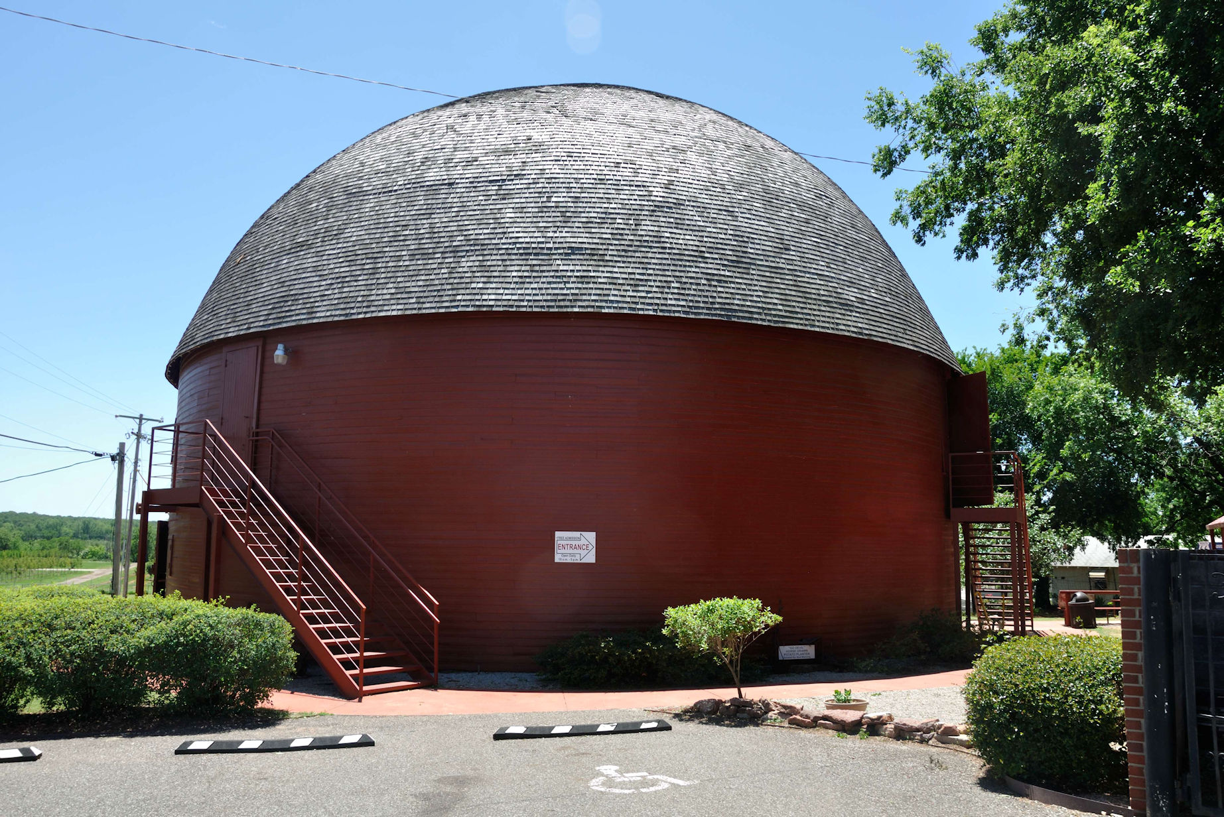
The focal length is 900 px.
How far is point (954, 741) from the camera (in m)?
8.19
